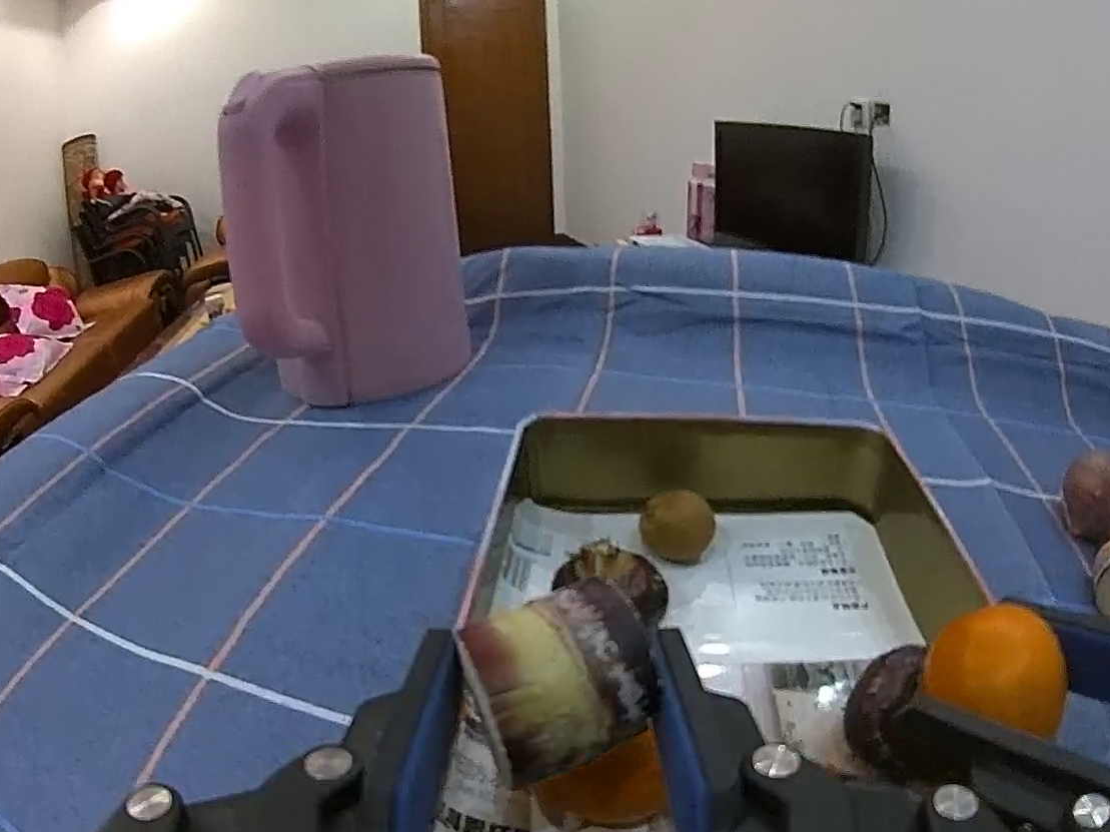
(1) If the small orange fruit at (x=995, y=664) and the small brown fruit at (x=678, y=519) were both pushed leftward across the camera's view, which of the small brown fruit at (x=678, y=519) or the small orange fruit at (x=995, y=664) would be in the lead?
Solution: the small brown fruit
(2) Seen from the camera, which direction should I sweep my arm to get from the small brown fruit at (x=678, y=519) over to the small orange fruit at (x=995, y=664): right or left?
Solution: right
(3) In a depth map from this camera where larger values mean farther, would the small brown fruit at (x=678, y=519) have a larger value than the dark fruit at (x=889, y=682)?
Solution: yes
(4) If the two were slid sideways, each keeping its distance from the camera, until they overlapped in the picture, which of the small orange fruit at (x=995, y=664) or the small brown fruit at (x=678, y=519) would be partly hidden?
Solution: the small brown fruit
